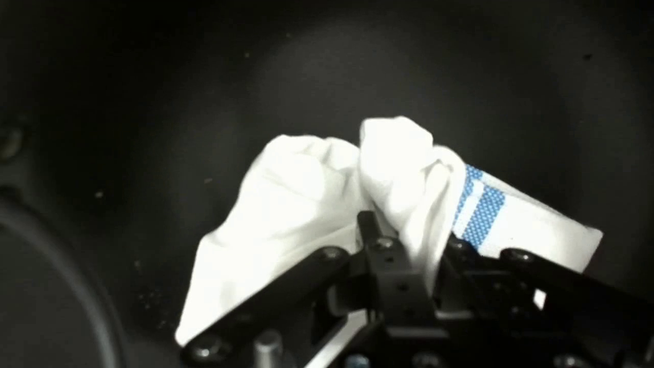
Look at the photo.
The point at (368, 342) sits 8.9 cm from the camera.
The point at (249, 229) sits 17.2 cm from the camera.
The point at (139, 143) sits 17.9 cm from the camera.
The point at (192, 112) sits 17.5 cm from the camera.
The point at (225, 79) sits 16.9 cm from the camera.
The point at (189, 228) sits 19.5 cm from the camera.
